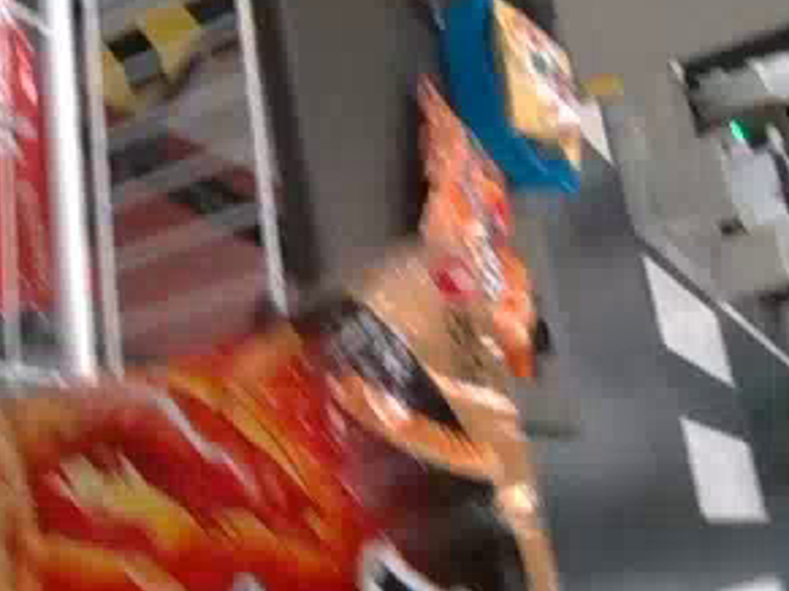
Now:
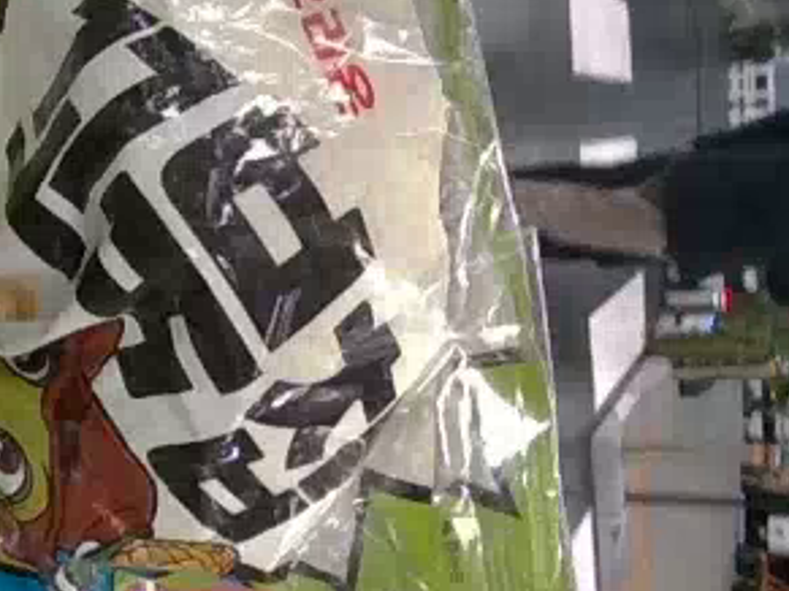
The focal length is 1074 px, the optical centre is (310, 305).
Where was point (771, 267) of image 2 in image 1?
out of view
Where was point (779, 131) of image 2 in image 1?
out of view
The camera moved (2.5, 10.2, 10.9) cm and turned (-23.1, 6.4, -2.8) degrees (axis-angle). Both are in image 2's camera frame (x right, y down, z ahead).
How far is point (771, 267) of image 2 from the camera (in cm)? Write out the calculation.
Match in image 1: out of view, so can't triangulate
Depth ≈ 292.8 cm
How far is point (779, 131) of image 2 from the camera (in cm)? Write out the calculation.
Match in image 1: out of view, so can't triangulate
Depth ≈ 295.3 cm
